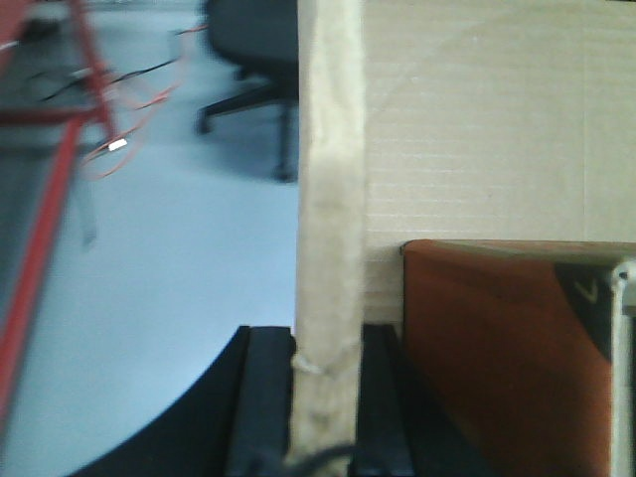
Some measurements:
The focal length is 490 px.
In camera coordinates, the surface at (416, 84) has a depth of 259 mm.
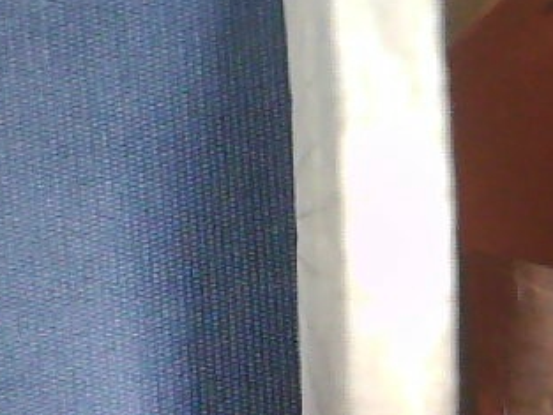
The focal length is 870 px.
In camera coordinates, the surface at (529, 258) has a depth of 179 mm.
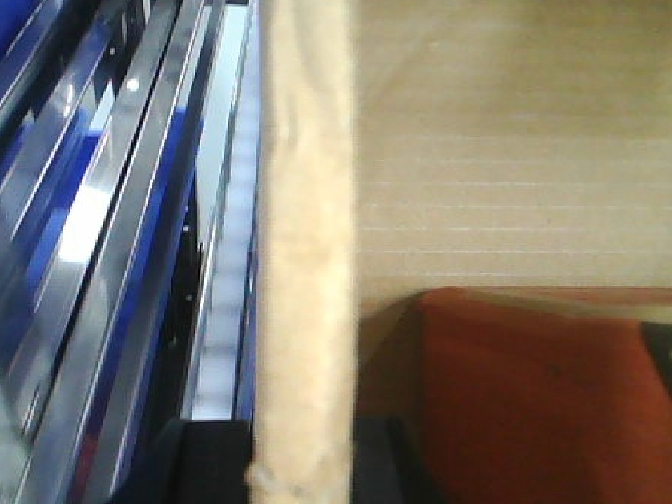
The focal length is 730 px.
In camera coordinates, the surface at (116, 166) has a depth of 579 mm.
